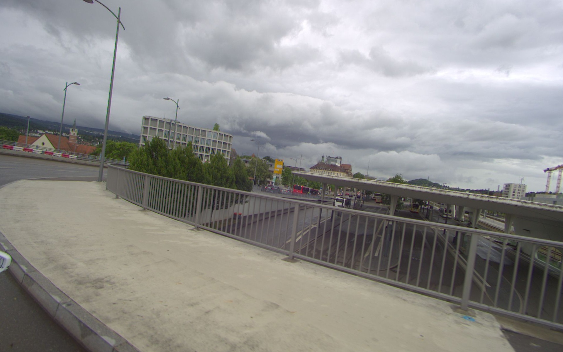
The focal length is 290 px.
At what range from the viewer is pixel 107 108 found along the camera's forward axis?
14.6 m

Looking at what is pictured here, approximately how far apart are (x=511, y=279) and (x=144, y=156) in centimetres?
3617

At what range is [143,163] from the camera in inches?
715

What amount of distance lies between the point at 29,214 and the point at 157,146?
46.3 ft

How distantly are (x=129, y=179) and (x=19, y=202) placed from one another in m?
2.56

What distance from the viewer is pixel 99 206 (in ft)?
26.3

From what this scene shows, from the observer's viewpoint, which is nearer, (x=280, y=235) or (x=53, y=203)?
(x=53, y=203)

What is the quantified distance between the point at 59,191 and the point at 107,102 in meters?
6.21

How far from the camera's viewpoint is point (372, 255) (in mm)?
31551

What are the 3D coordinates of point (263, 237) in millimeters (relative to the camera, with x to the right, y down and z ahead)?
(-2194, 5924, 33427)

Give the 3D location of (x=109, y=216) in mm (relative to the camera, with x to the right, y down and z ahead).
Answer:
(-4043, 742, 6750)

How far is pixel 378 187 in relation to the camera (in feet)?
87.3

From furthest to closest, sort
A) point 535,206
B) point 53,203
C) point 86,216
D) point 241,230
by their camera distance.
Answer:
point 241,230, point 535,206, point 53,203, point 86,216

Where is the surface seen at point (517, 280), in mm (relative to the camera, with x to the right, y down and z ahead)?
(24405, 9624, 30084)

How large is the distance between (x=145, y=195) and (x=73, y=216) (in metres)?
1.84

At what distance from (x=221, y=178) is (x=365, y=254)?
1761 cm

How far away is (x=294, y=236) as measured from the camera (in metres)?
35.6

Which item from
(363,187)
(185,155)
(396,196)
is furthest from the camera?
(396,196)

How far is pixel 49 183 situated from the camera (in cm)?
1207

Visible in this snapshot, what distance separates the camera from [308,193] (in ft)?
254

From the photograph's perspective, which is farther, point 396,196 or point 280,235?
point 280,235

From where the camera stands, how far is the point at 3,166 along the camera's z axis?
58.7 feet

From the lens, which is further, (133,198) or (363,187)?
(363,187)
